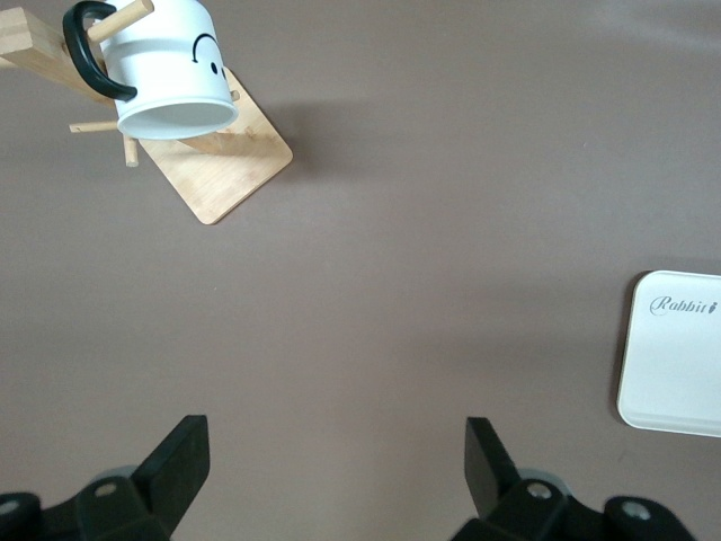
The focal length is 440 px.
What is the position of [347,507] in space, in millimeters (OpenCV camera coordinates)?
(-24, 343, 641)

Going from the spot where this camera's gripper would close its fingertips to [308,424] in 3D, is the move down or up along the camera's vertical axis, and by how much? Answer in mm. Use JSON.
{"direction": "down", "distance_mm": 154}

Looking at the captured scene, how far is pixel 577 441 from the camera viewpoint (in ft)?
2.019

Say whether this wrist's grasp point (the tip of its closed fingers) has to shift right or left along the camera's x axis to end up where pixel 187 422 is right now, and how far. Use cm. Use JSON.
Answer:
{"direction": "left", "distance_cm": 4.9}

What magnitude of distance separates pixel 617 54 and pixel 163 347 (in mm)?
745

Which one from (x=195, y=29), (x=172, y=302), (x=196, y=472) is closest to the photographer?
(x=196, y=472)

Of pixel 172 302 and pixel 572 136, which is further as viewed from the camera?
pixel 172 302

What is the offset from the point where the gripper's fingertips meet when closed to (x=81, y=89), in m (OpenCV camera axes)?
(-0.206, -0.205, 0.168)

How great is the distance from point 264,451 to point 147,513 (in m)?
0.586

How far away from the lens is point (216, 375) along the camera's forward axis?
24.97 inches

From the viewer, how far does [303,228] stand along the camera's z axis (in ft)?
2.004

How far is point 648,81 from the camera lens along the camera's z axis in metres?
0.572

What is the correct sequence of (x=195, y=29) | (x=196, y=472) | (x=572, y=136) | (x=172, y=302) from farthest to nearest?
(x=172, y=302), (x=572, y=136), (x=195, y=29), (x=196, y=472)

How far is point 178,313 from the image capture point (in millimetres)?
630

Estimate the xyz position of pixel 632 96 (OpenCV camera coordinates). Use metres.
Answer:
(0.356, -0.238, 0.574)

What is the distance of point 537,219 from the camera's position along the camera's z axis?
1.948 ft

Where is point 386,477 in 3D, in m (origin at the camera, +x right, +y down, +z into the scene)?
(0.033, 0.294, 0.634)

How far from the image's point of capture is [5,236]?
63.2 cm

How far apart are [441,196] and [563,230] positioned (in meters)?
0.173

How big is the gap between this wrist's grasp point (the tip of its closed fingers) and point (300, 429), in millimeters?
505

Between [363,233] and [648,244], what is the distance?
1.274 feet

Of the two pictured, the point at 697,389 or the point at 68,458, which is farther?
the point at 68,458

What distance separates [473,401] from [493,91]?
427mm

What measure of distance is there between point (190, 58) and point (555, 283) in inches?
20.14

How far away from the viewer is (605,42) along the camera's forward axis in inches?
22.46

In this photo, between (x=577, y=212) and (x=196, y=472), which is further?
(x=577, y=212)

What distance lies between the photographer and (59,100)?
0.613 metres
